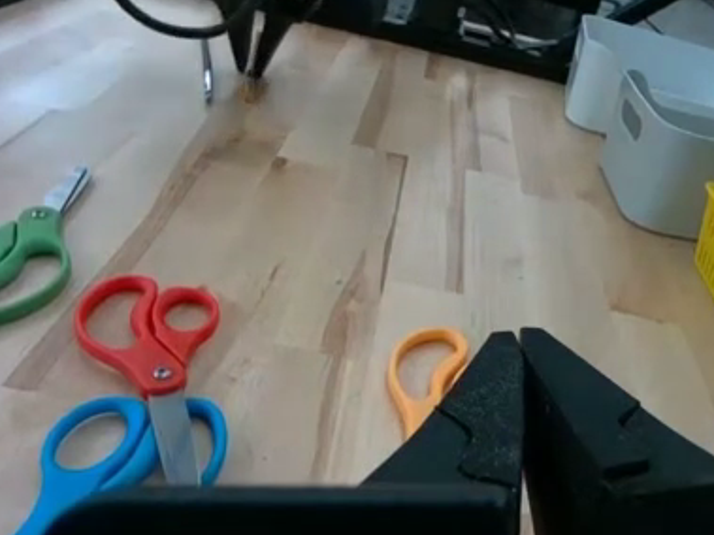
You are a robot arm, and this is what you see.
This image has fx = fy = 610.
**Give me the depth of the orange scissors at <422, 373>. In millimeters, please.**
Roughly 274mm from the viewpoint.

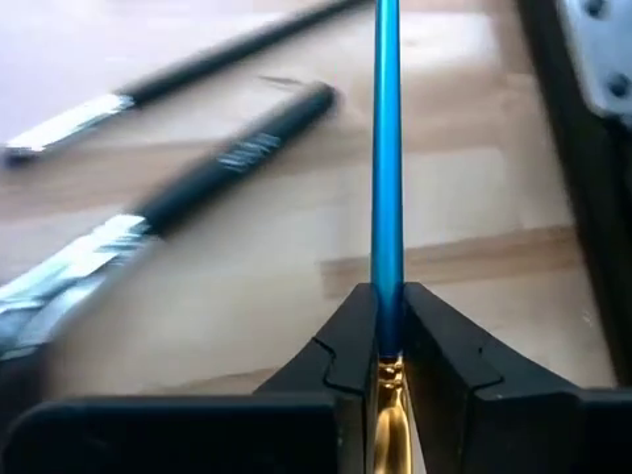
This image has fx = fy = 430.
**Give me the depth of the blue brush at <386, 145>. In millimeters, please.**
Roughly 113mm from the viewpoint.

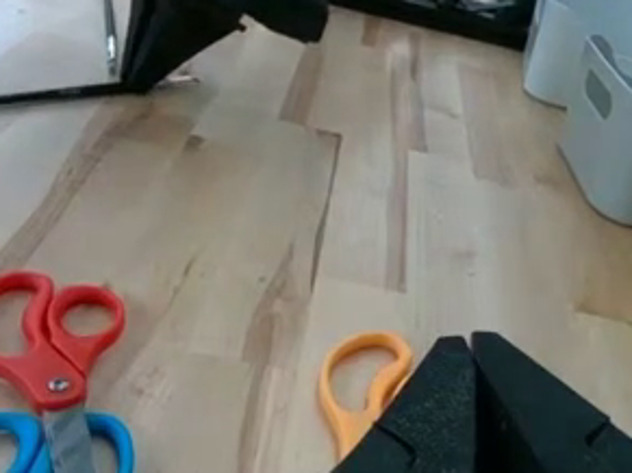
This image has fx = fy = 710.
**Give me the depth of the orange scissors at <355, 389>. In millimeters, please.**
Roughly 271mm from the viewpoint.

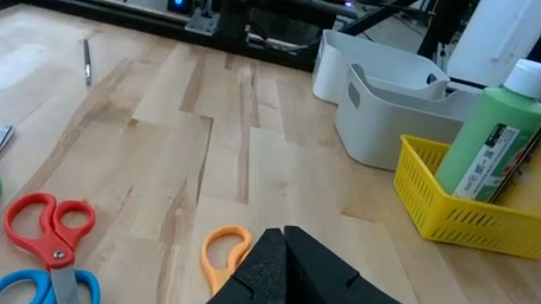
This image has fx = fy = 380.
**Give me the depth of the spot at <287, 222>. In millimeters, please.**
Roughly 322mm from the viewpoint.

